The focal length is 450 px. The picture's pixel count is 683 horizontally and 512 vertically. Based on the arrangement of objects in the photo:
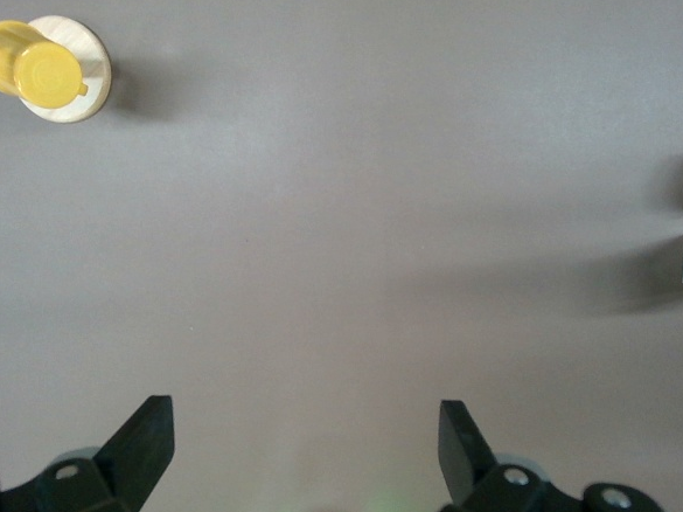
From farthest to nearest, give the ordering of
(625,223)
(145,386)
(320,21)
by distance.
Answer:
(145,386)
(625,223)
(320,21)

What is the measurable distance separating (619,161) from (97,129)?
2.272 ft

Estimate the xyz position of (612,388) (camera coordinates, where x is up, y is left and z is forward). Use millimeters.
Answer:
(-190, -389, 650)

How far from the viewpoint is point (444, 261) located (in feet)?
2.04

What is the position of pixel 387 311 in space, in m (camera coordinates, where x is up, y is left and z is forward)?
(-0.078, -0.064, 0.639)

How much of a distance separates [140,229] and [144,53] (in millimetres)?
233

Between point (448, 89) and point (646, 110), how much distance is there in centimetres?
25.2

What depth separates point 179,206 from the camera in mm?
619

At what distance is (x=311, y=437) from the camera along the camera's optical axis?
68.2 cm

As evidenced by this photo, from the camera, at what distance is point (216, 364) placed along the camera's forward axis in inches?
26.13

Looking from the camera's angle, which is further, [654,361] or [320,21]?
[654,361]

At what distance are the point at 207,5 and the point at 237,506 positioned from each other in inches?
28.71

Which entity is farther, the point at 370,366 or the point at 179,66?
the point at 370,366

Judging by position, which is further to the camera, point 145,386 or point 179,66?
point 145,386

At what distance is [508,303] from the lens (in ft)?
2.07

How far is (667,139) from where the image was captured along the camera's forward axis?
581 millimetres

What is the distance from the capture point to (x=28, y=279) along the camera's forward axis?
0.65m

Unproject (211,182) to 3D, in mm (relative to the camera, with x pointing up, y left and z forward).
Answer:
(99, 176, 611)

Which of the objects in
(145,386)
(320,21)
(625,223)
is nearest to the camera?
(320,21)

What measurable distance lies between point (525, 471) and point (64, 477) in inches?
4.21

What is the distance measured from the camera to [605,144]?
23.01 inches

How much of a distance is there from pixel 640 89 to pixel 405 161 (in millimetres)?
306

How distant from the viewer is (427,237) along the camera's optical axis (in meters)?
0.62
